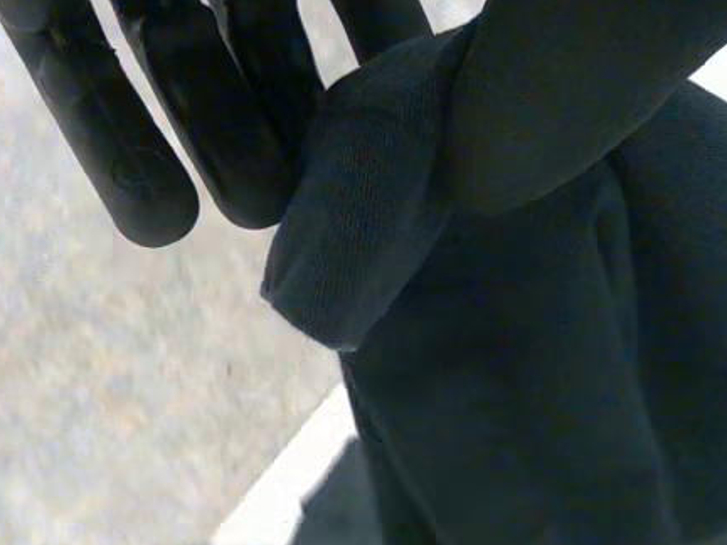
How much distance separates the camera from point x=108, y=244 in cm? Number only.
61.7

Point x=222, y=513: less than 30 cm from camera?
no

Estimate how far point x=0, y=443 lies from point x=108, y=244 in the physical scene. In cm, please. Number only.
20.5

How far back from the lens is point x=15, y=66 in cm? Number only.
58.3

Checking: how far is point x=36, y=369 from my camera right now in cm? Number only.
60.1

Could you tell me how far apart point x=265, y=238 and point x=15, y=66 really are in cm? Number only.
28.3

